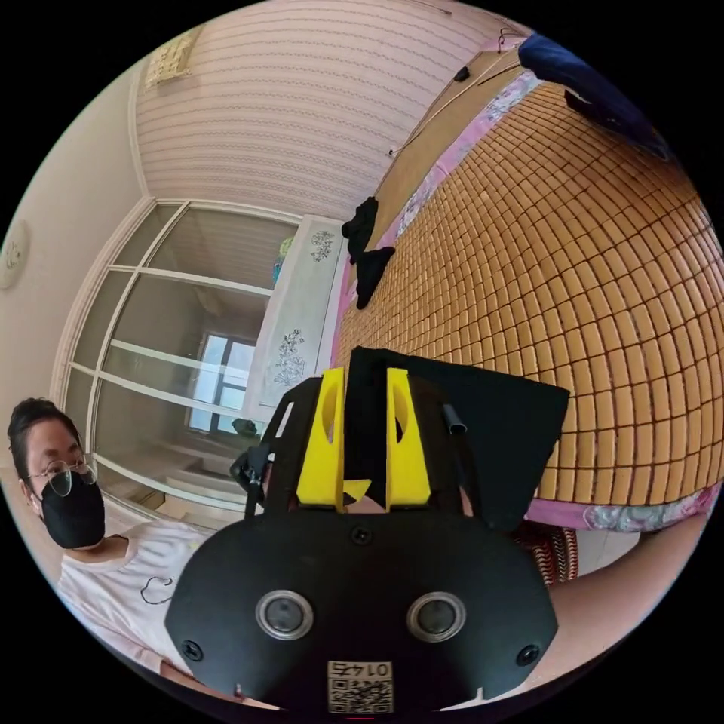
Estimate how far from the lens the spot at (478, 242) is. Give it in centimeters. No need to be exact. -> About 36 centimeters.
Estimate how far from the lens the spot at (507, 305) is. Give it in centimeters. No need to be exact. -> About 28 centimeters.
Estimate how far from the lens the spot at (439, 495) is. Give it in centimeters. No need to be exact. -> About 6 centimeters.
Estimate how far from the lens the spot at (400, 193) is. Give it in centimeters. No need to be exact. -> About 85 centimeters.
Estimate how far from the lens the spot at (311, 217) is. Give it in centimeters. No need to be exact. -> About 163 centimeters.
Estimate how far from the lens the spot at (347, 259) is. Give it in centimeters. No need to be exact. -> About 159 centimeters.
